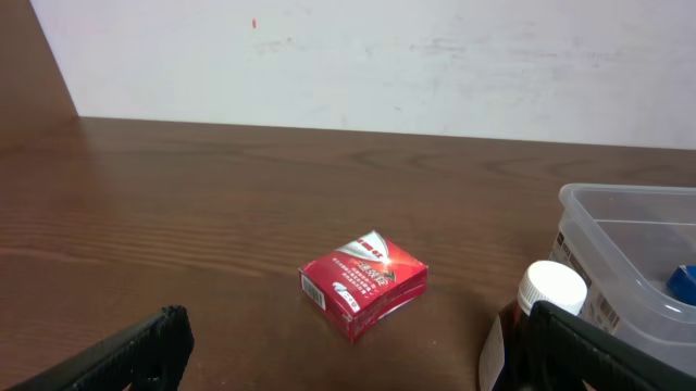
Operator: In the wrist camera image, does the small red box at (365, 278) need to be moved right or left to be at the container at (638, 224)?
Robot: right
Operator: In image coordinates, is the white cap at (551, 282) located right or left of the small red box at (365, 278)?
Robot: right
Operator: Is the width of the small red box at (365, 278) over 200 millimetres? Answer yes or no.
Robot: no
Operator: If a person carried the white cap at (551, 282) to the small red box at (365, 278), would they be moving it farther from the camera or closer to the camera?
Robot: farther
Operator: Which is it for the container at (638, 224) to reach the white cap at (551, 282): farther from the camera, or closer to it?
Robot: closer
